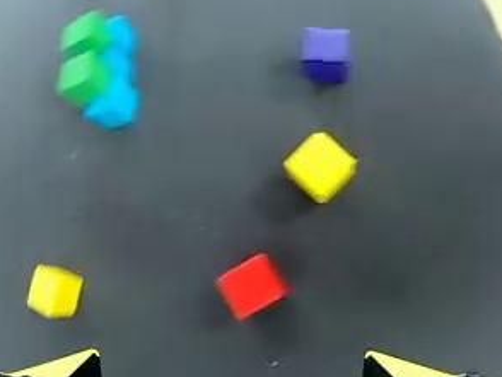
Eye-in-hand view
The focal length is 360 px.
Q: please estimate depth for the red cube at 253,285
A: 0.214 meters
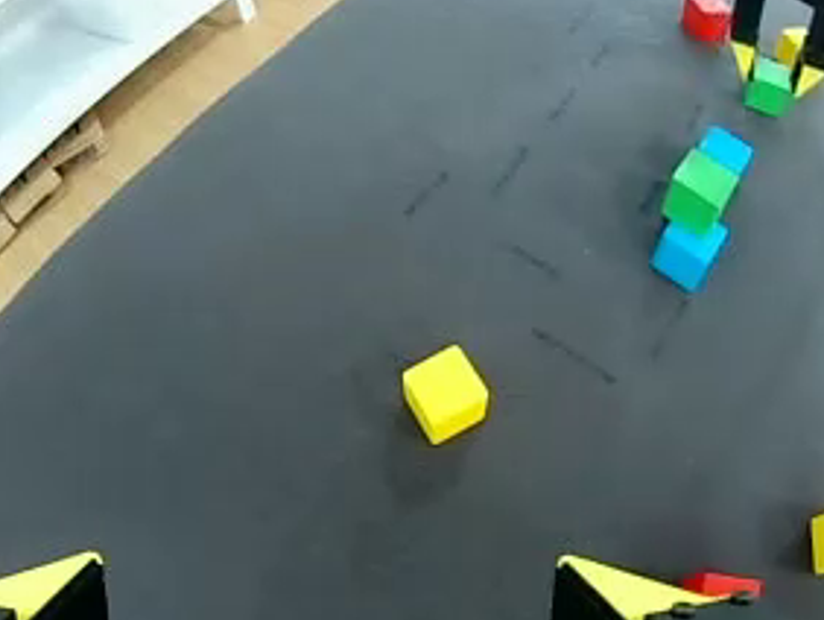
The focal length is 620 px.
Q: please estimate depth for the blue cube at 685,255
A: 0.285 meters
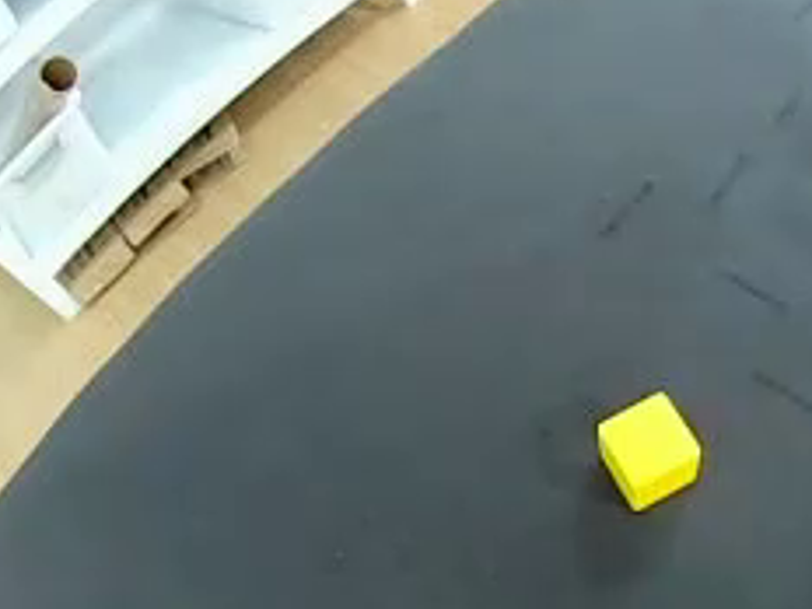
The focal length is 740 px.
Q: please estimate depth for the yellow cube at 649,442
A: 0.277 meters
